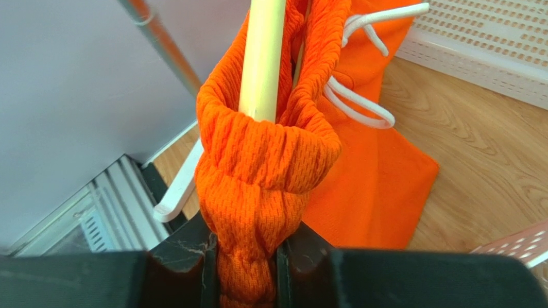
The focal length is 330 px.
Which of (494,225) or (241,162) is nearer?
(241,162)

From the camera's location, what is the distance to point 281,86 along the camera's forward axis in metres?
0.109

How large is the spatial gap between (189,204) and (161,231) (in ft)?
0.205

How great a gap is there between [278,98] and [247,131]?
0.104 feet

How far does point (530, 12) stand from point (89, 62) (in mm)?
626

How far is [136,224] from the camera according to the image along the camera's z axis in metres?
0.532

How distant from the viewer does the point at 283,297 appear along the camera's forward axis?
7.4 centimetres

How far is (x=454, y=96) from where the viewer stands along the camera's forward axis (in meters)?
0.485

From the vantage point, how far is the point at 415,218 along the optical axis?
1.401 ft

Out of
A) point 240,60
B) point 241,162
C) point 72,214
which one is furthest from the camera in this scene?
point 72,214

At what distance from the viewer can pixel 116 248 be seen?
523mm

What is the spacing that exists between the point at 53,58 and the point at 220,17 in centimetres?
24.6

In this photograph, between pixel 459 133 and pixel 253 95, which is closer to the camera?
pixel 253 95

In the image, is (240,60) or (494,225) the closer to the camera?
(240,60)

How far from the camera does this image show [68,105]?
46.1 centimetres

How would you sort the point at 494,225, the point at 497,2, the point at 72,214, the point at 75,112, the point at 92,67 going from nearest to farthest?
the point at 494,225
the point at 92,67
the point at 75,112
the point at 497,2
the point at 72,214

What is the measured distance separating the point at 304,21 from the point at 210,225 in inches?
3.15

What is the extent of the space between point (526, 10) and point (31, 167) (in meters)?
0.776

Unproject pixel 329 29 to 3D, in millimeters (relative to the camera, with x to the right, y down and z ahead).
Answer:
(19, -42, 115)

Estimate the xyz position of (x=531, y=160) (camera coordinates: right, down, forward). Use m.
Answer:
(0.319, 0.009, 0.429)

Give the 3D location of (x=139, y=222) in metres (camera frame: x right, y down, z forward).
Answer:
(-0.222, 0.114, 0.532)

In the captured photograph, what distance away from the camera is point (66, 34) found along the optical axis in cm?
39.6

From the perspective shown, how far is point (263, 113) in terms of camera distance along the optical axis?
9.2cm
